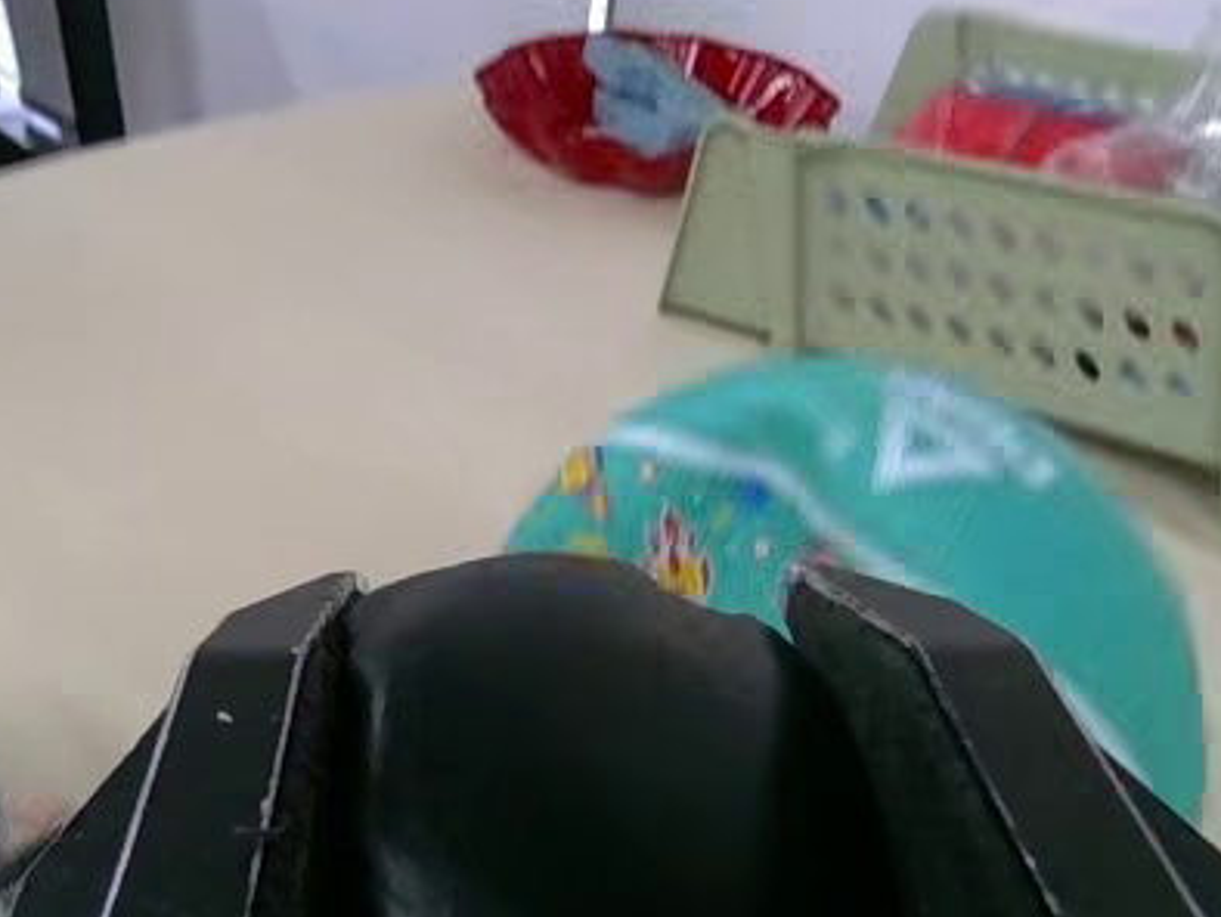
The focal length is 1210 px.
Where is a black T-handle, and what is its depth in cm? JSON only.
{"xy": [584, 887], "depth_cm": 6.8}
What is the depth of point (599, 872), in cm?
6.8
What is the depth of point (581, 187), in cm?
74.5
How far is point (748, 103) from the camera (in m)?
0.81
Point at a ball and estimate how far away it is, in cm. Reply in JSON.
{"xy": [878, 531], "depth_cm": 25.3}
